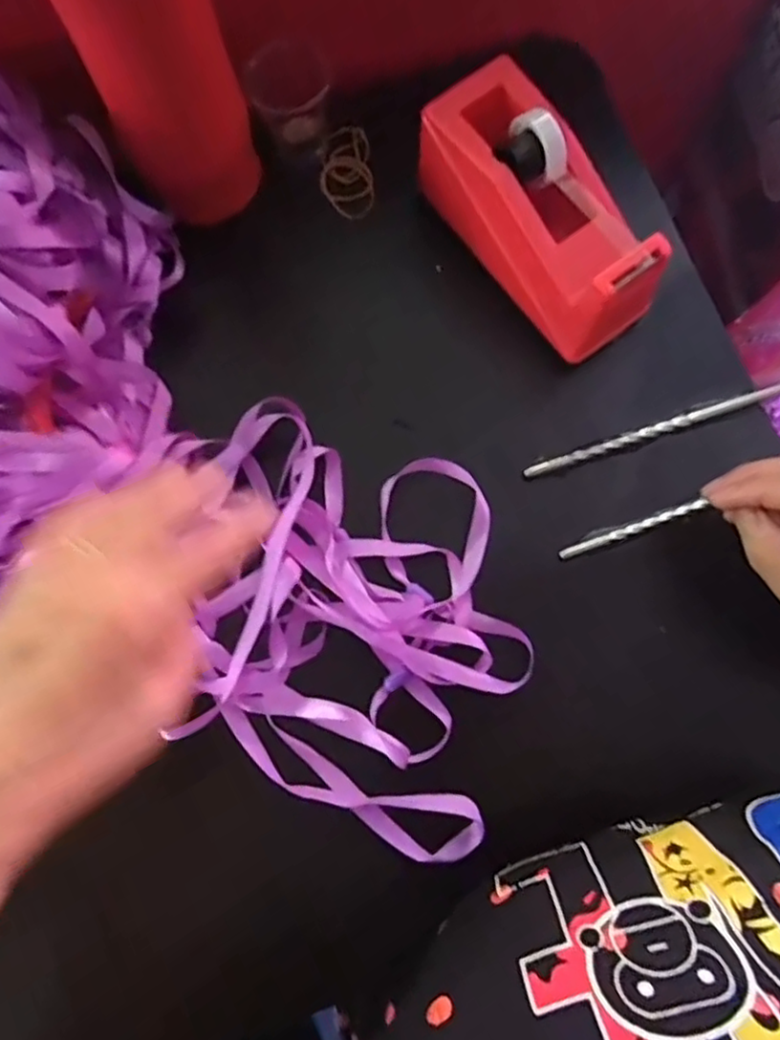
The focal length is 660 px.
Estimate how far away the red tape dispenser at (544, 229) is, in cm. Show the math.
Opposite edges: (442, 93), (636, 322)
Actual size ≈ 16.5 cm
Apparent size = √((636 − 442)² + (322 − 93)²) = 300 px
Distance = focal length × actual size / apparent size = 660 × 16.5 / 300 = 36.3 cm
